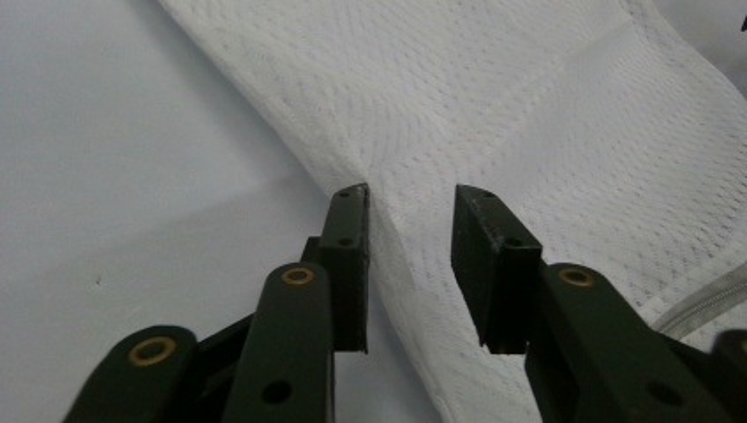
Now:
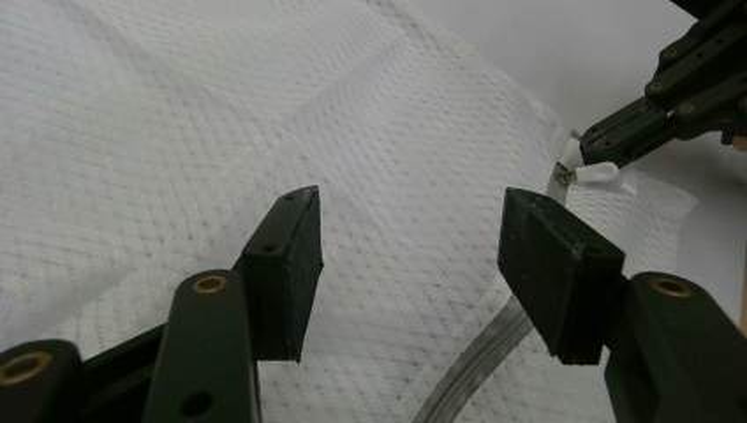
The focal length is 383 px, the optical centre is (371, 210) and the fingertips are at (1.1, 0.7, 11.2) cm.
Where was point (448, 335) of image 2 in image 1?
[665, 286]
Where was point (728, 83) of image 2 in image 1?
out of view
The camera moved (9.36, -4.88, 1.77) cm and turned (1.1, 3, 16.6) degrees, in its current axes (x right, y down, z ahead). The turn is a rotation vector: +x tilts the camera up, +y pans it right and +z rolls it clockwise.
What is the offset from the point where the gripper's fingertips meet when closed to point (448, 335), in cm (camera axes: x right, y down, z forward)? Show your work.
Match in image 1: (665, 286)
Lens distortion: small
Corrected for the turn = (665, 286) rotated by (-1.1, -3, -16.6) degrees = (645, 209)
Parallax in x = 645 − 448 = 197 px
Pixels from centre = 645 − 371 = 274 px
Depth = (focal length × move right − pixels from centre × move ahead) / parallax = (383 × 9.36 − 274 × 1.77) / 197 = (3584.88 − 484.98) / 197 = 3099.9 / 197 = 15.7 cm
Right of the camera = (x − centre x) × depth / focal length = (448 − 371) × 15.7 / 383 = 3.2 cm
Down from the camera = (y − centre y) × depth / focal length = (335 − 210) × 15.7 / 383 = 5.1 cm
Offset = (right, down, depth) − fingertips = (3.2, 5.1, 15.7) − (1.1, 0.7, 11.2) = (2.1, 4.4, 4.5) cm
Between the fingers? no
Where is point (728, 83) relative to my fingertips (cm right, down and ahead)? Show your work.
Match in image 1: out of view, so can't triangulate
Depth by eye ≈ 18.1 cm
Right of the camera ≈ 17.0 cm
Down from the camera ≈ -6.1 cm
Offset = (right, down, depth) − fingertips = (17.0, -6.1, 18.1) − (1.1, 0.7, 11.2) = (15.9, -6.8, 6.9) cm
Between the fingers? no
